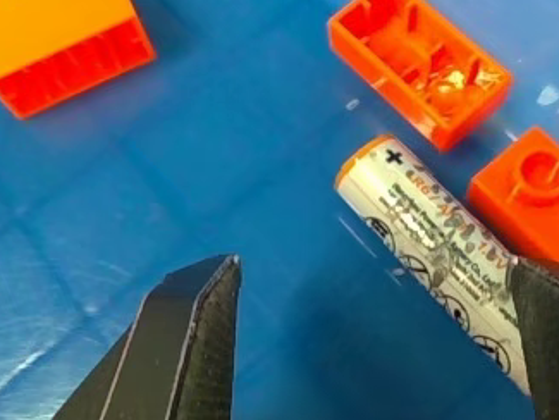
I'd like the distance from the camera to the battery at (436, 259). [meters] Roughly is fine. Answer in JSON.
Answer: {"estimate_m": 0.12}
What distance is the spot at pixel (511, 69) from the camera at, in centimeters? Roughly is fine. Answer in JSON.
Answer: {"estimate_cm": 14}
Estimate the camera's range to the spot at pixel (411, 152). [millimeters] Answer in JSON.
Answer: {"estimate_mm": 134}
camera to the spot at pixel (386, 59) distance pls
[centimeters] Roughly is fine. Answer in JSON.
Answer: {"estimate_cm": 14}
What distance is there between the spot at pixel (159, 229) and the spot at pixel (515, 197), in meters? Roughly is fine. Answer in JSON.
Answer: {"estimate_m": 0.07}
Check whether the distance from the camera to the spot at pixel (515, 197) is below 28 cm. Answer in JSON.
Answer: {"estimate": true}
